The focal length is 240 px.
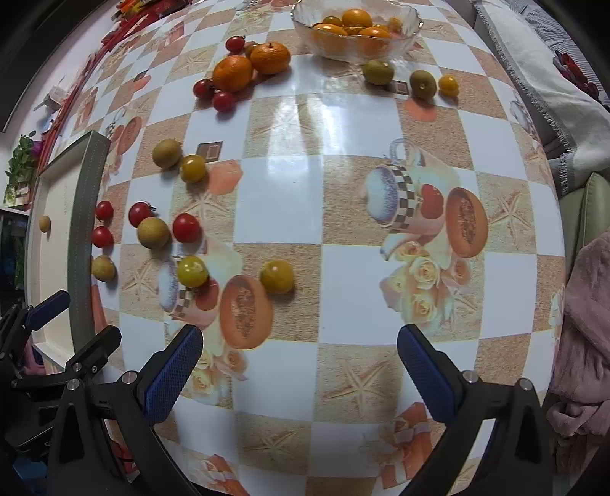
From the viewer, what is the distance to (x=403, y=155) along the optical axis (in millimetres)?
150

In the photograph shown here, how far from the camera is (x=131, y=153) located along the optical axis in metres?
0.185

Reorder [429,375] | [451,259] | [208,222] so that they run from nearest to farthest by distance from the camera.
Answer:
[429,375]
[451,259]
[208,222]

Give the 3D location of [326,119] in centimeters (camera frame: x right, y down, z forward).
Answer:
(2.1, -11.1, 15.9)

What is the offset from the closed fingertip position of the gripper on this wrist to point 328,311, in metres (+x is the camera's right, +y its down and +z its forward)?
(0.018, -0.004, 0.021)

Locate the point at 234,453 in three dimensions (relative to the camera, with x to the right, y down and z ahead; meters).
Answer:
(-0.057, 0.171, 0.150)

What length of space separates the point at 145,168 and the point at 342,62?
216mm

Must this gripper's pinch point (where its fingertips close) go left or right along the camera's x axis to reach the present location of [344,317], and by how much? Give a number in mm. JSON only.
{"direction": "right", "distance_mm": 29}

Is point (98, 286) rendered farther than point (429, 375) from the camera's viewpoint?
Yes

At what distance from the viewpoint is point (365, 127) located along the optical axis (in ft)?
0.509

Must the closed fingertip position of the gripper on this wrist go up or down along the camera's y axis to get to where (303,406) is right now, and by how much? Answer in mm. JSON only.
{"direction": "down", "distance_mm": 70}

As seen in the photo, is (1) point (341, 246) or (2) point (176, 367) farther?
(1) point (341, 246)

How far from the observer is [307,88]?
0.164 m

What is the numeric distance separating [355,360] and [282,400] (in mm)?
62

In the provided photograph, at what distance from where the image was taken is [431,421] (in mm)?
131

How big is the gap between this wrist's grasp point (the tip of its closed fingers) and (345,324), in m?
0.035

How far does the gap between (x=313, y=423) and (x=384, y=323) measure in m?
0.092

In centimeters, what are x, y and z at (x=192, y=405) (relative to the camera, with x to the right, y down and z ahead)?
(-9.2, 12.4, 15.9)

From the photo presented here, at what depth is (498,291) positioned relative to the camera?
13.0 centimetres

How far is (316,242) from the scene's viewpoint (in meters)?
0.154

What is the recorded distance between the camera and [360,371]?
144mm

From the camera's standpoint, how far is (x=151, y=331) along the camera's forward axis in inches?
6.60

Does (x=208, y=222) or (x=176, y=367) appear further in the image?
(x=208, y=222)

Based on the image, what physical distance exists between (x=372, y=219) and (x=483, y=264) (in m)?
0.094

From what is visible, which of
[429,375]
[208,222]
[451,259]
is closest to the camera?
[429,375]

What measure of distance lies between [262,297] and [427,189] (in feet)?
0.460
